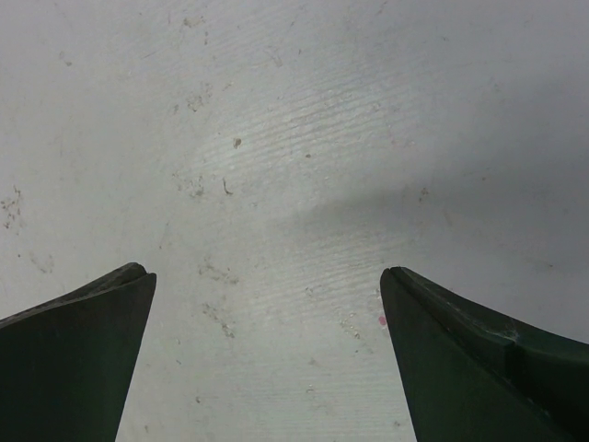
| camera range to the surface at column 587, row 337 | 20 centimeters |
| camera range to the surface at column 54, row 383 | 8 centimeters |
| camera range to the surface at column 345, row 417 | 25 centimeters |
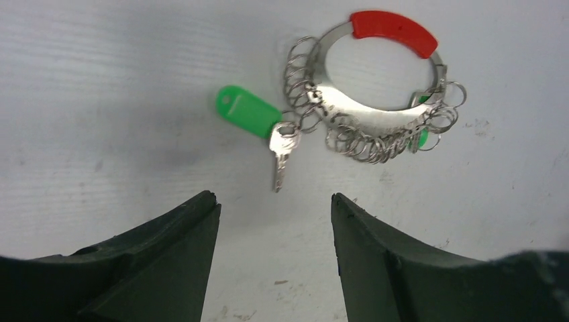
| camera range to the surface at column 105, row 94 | 16 centimeters |
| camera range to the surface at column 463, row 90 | 26 centimeters |
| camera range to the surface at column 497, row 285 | 4 centimeters |
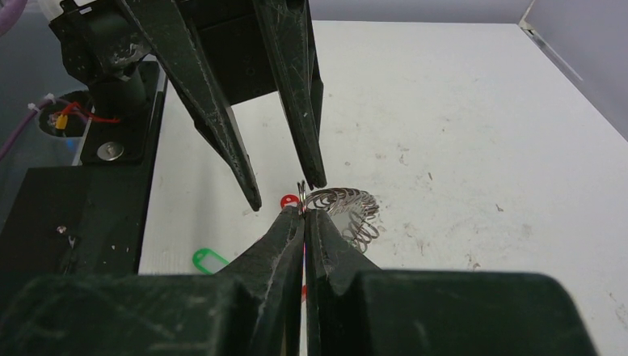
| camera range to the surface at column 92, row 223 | 37 centimeters |
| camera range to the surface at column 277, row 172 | 44 centimeters |
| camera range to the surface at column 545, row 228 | 43 centimeters |
